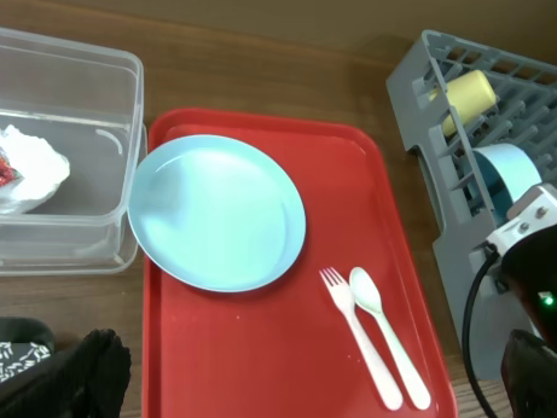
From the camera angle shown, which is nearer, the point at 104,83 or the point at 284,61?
the point at 104,83

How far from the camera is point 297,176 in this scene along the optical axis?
496 mm

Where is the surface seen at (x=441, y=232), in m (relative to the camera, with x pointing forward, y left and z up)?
(0.486, -0.210, -0.030)

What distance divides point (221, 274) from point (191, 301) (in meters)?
0.04

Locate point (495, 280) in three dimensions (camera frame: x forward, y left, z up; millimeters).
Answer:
(397, -233, -77)

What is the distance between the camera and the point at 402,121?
0.60m

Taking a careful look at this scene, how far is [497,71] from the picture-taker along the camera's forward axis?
638 mm

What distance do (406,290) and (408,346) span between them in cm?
6.5

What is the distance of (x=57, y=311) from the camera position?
13.95 inches

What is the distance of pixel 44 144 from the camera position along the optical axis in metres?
0.37

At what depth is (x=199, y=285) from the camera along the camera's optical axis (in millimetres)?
381

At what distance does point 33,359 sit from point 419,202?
18.27 inches

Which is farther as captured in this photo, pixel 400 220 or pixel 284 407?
pixel 400 220

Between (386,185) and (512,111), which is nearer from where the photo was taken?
(386,185)

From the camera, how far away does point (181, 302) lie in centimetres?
38.2

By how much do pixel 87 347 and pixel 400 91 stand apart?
0.62 metres

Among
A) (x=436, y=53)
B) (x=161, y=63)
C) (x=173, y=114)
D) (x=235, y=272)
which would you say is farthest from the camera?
(x=436, y=53)

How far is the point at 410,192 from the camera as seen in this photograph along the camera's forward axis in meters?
0.54

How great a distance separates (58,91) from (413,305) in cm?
44.8

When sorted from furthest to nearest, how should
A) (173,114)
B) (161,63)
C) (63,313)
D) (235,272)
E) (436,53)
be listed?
(436,53) > (161,63) > (173,114) > (235,272) > (63,313)

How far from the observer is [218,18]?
23.12 inches

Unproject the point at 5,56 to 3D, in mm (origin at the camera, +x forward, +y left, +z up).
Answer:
(381, 250, 141)

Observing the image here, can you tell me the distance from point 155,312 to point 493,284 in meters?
0.34
